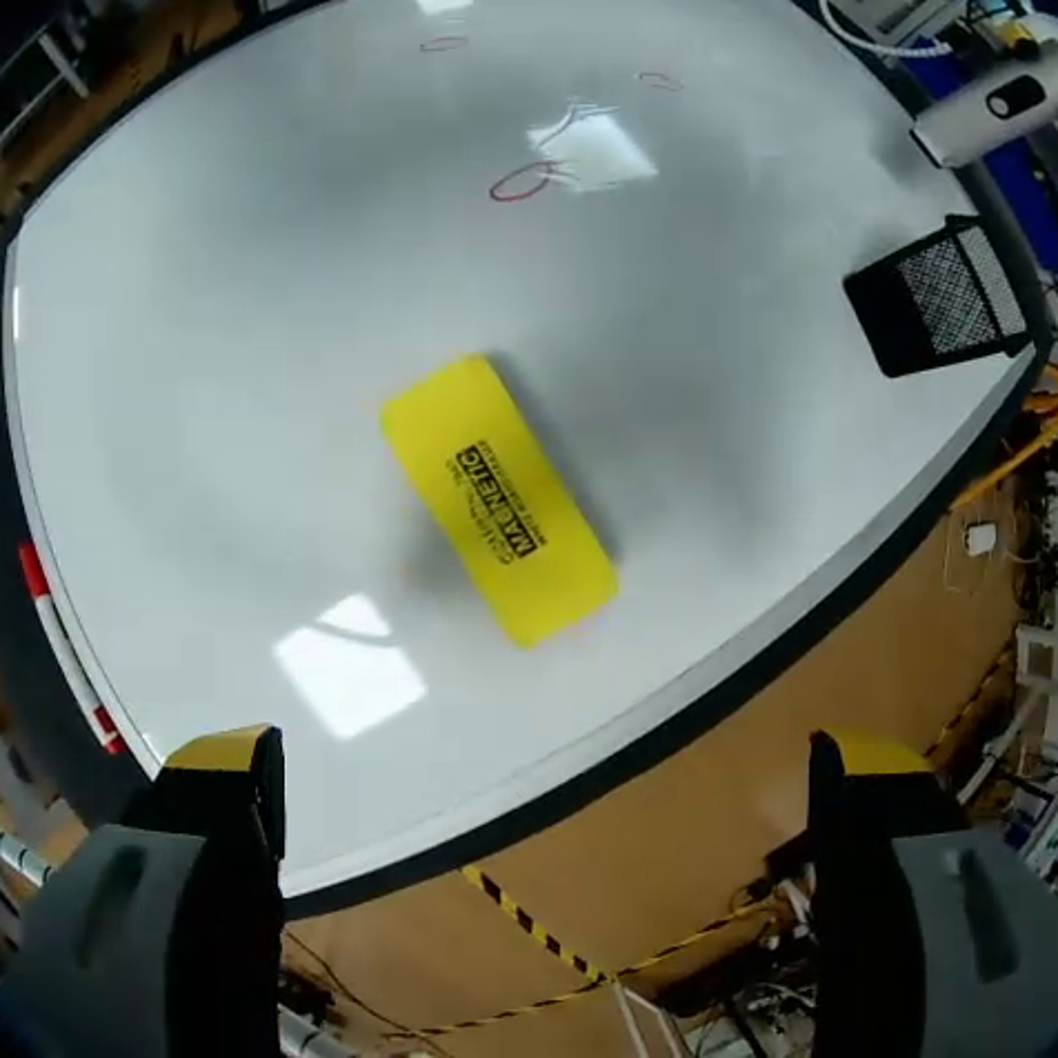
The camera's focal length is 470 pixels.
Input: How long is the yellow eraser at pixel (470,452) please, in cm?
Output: 10.8 centimetres.
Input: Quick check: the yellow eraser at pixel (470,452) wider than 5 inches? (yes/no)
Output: No.
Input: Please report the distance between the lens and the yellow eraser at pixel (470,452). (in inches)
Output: 6.7 inches.
